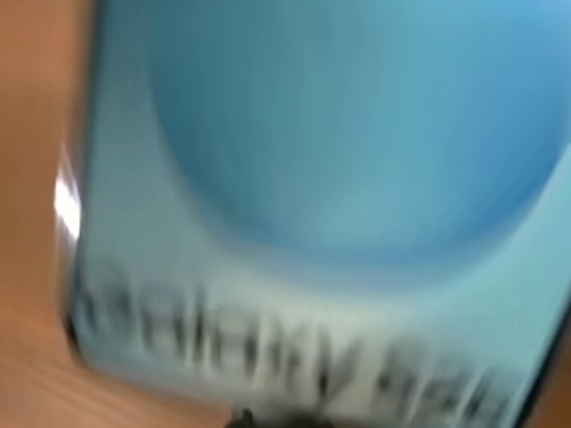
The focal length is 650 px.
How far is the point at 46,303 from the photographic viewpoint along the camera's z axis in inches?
14.82

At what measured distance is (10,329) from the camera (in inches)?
15.34

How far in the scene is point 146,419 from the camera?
34.6 cm

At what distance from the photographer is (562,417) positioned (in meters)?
0.257

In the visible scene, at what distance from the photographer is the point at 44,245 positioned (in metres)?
0.377
